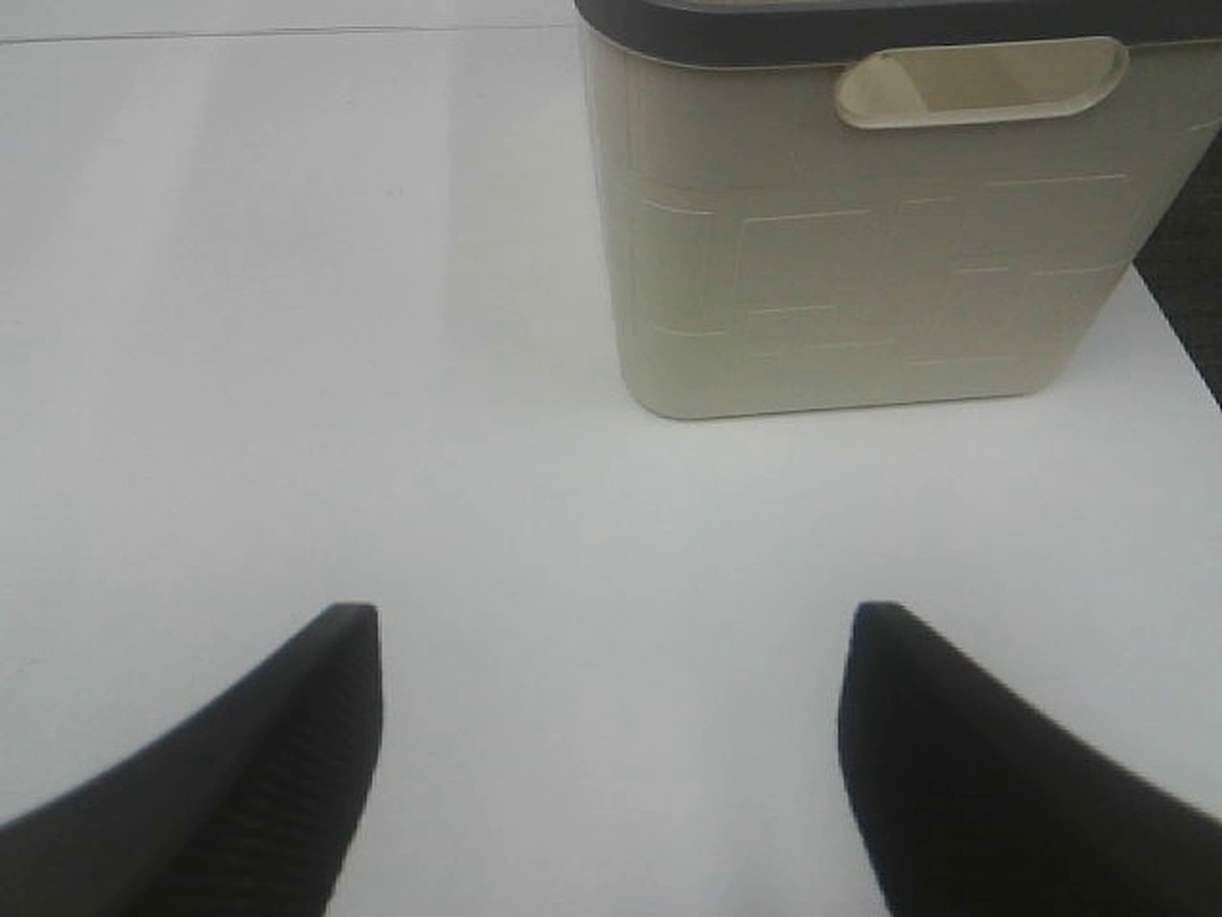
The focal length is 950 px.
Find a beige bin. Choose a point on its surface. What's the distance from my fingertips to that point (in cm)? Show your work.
Where the fingertips would meet: pixel (613, 673), depth ≈ 12.0 cm
Beige bin: pixel (869, 230), depth ≈ 35.3 cm
Forward = object depth − fingertip depth = 35.3 − 12.0 = 23.3 cm
Right of the fingertips ≈ 9.5 cm
Down from the fingertips ≈ -10.3 cm
Distance = √(forward² + right² + down²) = √(23.3² + 9.5² + (-10.3)²) = 27.2 cm
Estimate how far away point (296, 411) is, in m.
0.47
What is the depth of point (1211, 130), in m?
0.32
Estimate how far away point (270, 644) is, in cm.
38.6
